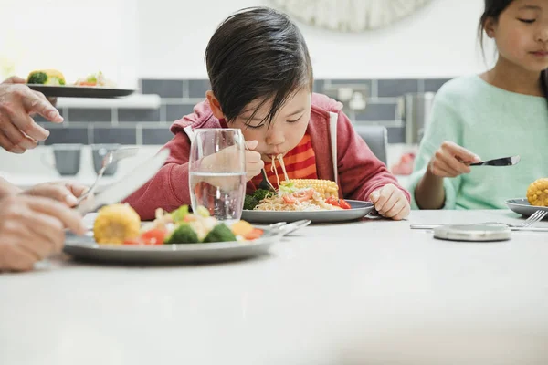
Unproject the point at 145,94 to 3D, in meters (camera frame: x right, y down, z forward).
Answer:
(-0.66, -0.45, 3.46)

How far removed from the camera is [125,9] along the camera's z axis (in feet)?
11.1

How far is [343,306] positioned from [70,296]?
264 mm

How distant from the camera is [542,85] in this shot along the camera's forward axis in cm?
224

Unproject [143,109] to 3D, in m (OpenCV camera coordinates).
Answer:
(-0.68, -0.38, 3.49)

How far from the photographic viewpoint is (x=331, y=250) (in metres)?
0.95

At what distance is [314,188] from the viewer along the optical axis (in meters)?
1.45

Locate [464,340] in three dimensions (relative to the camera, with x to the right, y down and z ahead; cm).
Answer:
(18, 15, 62)

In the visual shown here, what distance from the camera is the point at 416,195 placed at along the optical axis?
6.88ft

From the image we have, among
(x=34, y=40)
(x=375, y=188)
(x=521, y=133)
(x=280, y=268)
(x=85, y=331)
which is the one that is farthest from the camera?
(x=34, y=40)

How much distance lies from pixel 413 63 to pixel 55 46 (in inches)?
70.9

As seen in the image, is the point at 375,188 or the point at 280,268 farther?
the point at 375,188

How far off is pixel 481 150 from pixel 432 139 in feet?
0.53

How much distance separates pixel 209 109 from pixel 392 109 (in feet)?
6.01

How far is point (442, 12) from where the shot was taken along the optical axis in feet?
11.2

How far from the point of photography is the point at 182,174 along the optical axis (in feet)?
4.78

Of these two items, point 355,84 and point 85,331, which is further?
point 355,84

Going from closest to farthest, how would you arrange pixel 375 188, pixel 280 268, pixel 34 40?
pixel 280 268 < pixel 375 188 < pixel 34 40

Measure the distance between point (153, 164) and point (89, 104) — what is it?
273 cm

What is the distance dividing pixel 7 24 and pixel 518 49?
7.91 ft

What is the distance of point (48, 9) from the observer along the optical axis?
3.28 m

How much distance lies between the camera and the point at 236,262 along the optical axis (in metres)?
0.83

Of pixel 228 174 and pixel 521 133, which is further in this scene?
pixel 521 133
